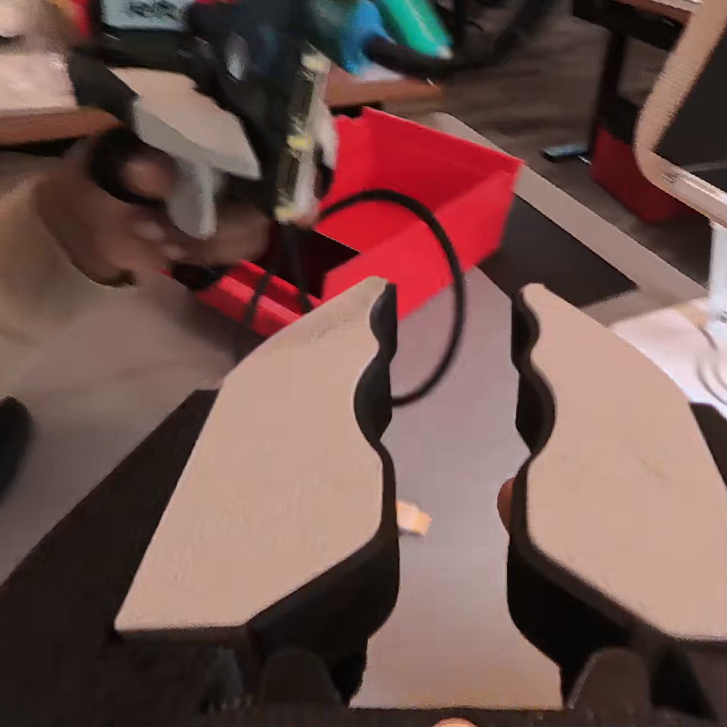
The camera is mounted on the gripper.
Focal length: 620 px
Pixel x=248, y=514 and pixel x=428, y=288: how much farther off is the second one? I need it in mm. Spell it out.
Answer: five hundred three millimetres
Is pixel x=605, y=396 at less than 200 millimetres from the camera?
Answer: yes
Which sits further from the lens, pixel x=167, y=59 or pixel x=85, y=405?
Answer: pixel x=85, y=405
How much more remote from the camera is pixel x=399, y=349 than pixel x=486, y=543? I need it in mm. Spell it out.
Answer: one hundred forty-five millimetres
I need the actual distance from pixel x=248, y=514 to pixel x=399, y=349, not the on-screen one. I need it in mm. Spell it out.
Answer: four hundred seventy millimetres
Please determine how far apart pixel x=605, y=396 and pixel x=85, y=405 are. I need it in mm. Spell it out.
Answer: four hundred eighty-four millimetres
